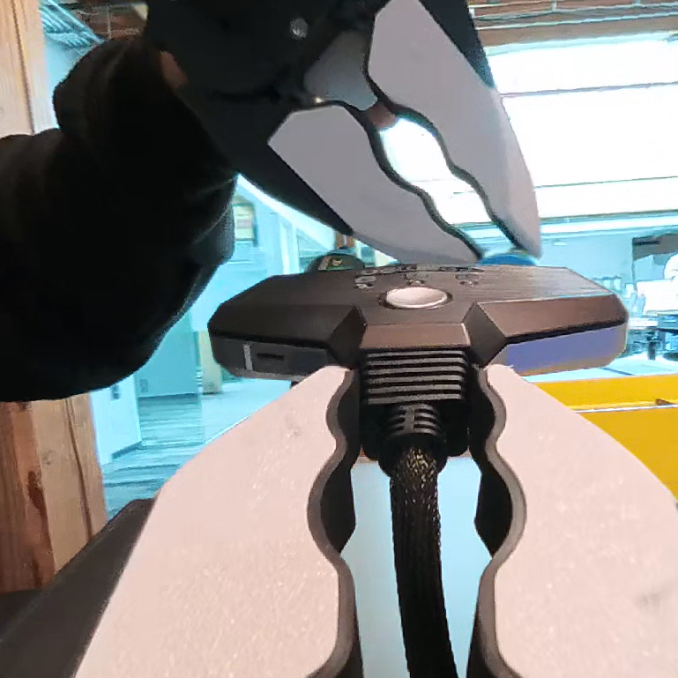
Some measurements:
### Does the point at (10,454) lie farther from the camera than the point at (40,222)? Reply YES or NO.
YES

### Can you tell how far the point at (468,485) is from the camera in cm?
About 67.6 cm

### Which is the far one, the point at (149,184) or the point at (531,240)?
The point at (149,184)

